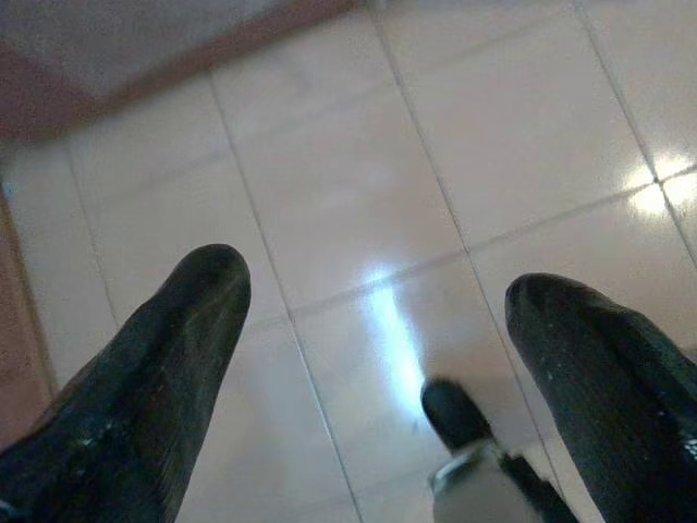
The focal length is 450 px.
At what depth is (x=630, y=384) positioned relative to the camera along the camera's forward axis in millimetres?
64

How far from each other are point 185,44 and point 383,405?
1.931 feet

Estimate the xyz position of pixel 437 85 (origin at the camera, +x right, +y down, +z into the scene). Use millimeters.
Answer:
(130, -266, 671)

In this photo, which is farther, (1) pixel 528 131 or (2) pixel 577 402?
(1) pixel 528 131

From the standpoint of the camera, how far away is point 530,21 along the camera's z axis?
25.65 inches

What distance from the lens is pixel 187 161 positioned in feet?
2.40

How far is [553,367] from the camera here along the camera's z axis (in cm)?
8.6

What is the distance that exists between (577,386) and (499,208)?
60.3 centimetres

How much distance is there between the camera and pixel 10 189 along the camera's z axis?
0.80 m

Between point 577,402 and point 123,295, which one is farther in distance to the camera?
point 123,295

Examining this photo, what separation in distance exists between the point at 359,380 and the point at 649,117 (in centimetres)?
56.2

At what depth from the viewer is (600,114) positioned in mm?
631

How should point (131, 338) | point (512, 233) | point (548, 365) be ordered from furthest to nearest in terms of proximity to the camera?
point (512, 233) > point (548, 365) > point (131, 338)

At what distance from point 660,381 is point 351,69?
0.71 m

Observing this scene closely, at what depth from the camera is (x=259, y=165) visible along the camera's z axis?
0.71 metres

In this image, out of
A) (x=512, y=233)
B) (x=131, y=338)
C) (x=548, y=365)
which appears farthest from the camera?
(x=512, y=233)

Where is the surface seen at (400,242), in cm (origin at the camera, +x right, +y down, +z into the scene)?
(7.3, -2.7, 66.8)

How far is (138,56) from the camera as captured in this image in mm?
581

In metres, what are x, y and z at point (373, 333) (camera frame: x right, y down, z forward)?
(0.032, 0.110, 0.668)

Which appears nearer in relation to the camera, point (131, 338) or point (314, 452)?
point (131, 338)

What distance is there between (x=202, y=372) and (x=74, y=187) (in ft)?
2.78

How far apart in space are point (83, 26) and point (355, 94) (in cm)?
36.5

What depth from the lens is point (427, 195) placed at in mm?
665
